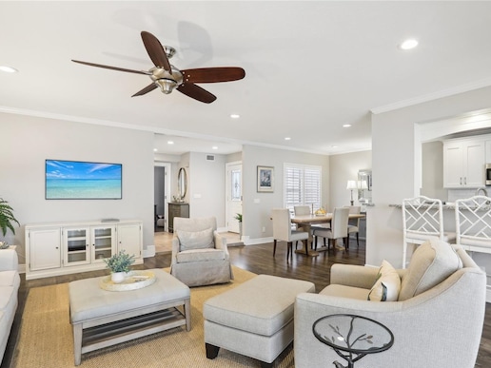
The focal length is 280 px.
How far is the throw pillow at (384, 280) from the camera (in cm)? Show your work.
Edges: (384, 260), (384, 301)
Physical span ~ 24.6 cm
Apparent span = 301 - 260 = 41 px
Distance from the camera = focal length * physical span / apparent span = 280 * 24.6 / 41 = 168.0 cm
